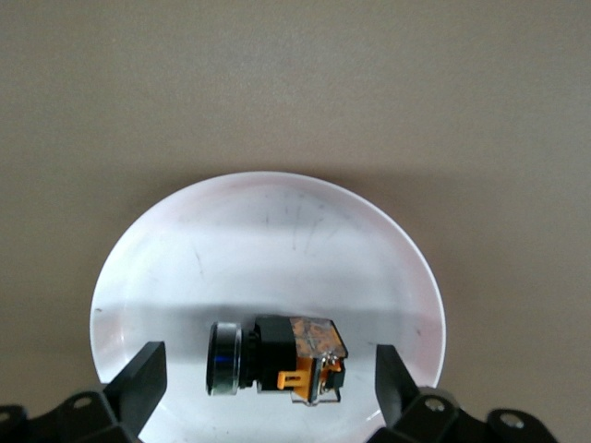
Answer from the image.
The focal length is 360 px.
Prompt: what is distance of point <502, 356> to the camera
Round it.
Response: Looks like 21 centimetres.

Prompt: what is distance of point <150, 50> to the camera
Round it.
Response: Looks like 17 centimetres.

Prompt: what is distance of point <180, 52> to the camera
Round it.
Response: Looks like 17 centimetres.

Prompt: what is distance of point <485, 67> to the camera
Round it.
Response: Looks like 17 centimetres.

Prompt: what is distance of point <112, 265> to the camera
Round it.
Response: Looks like 18 centimetres.

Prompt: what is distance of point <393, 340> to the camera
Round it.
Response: Looks like 20 centimetres.

